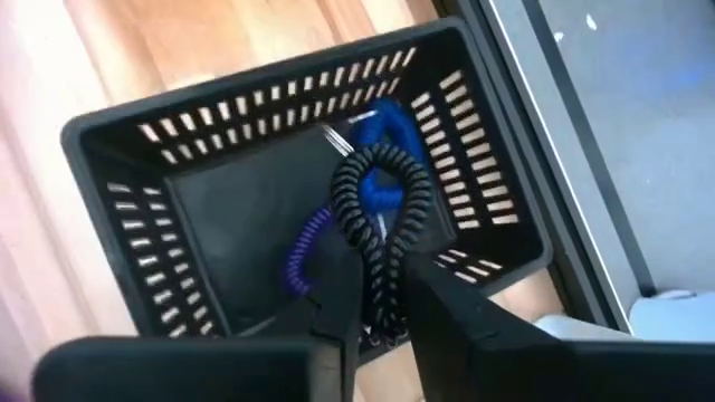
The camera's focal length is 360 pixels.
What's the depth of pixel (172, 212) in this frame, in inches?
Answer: It's about 6.2 in away.
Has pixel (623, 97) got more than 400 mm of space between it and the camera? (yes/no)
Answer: no
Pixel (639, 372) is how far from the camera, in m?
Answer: It's about 0.034 m away.
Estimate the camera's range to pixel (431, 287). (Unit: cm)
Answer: It's about 8.1 cm away.
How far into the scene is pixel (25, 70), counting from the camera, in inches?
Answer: Somewhere near 6.1 in.
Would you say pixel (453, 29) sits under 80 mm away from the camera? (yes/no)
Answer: no
